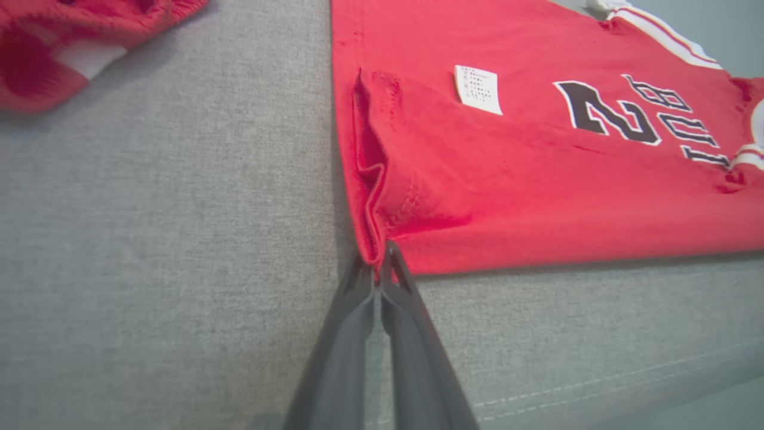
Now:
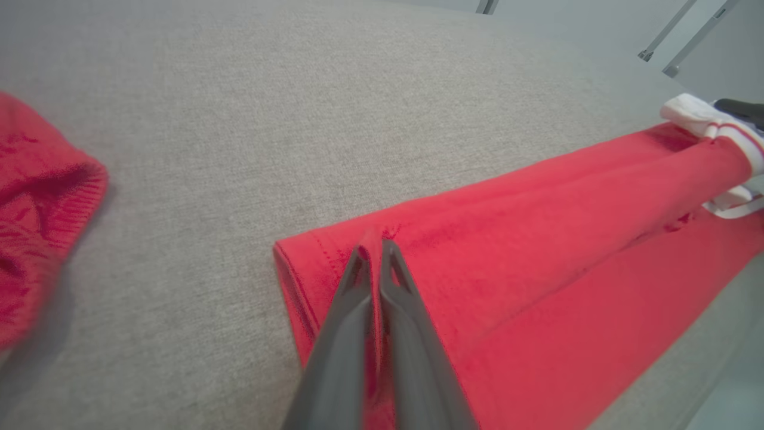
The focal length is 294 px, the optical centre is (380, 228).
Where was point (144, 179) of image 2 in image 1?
out of view
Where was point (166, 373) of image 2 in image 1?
[238, 100]
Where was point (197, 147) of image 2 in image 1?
out of view
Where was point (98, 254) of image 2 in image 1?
[214, 26]
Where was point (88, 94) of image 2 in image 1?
out of view
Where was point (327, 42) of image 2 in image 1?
out of view
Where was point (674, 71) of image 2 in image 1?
out of view
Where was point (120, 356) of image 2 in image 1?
[211, 80]
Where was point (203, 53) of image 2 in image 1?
out of view
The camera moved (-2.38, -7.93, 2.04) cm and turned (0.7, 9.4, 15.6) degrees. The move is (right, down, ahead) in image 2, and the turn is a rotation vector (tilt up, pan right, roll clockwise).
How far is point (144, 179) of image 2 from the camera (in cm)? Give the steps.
Same point in image 1: out of view, so can't triangulate
Depth by eye ≈ 12.3 cm
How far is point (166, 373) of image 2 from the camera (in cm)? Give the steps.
Same point in image 1: (238, 100)
Lens distortion: small
Corrected for the turn = (238, 100) rotated by (-0.7, -9.4, -15.6) degrees = (141, 145)
Disparity in y = 145 - 373 = -228 px
Pixels from centre = 145 - 228 = -83 px
Depth = (focal length × move down - pixels from centre × move ahead) / disparity = (294 × (-7.93) - (-83) × 2.04) / (-228) = (-2331.42 - (-169.32)) / (-228) = -2162.1 / (-228) = 9.5 cm
